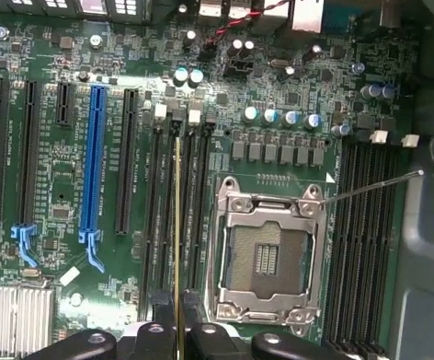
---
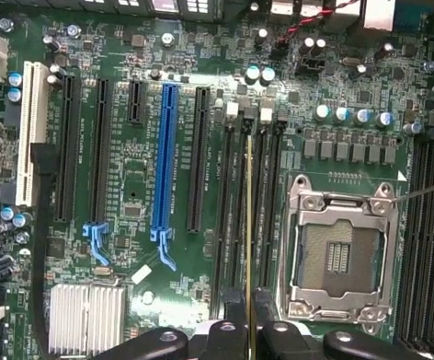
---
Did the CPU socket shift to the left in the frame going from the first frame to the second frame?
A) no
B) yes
A
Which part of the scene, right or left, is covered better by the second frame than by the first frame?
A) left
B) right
A
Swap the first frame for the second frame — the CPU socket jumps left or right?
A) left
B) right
B
